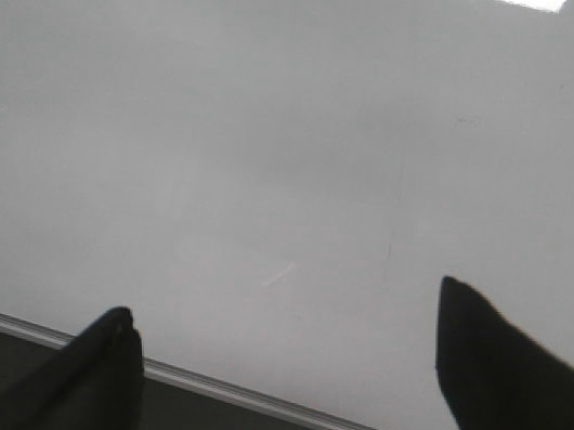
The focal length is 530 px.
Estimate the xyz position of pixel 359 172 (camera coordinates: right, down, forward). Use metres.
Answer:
(0.045, -0.026, 0.329)

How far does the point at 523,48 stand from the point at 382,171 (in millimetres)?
102

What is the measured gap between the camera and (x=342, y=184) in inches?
13.19

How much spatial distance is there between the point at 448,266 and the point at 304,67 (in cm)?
15.7

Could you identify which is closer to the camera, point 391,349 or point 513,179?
point 513,179

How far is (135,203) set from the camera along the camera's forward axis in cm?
37.8

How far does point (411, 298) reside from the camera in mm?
358

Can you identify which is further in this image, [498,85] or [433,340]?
[433,340]

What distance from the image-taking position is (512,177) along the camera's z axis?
312 mm

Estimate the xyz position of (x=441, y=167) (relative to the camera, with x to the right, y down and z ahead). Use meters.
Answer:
(0.093, -0.029, 0.318)

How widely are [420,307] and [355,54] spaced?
17.2 cm

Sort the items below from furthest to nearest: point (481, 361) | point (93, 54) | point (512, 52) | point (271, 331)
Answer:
point (271, 331) → point (93, 54) → point (512, 52) → point (481, 361)

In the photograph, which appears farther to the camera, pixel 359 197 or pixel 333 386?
pixel 333 386

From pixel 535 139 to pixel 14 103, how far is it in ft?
1.106

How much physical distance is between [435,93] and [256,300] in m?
0.189

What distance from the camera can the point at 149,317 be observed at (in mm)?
414

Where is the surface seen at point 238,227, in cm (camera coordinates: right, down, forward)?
(-3.3, 0.9, 36.5)

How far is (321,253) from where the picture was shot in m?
0.358

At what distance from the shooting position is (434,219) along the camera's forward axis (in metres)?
0.333

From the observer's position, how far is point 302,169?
0.337 m

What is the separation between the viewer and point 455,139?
309 mm

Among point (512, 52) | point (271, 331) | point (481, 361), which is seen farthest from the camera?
point (271, 331)

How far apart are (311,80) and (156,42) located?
0.318ft
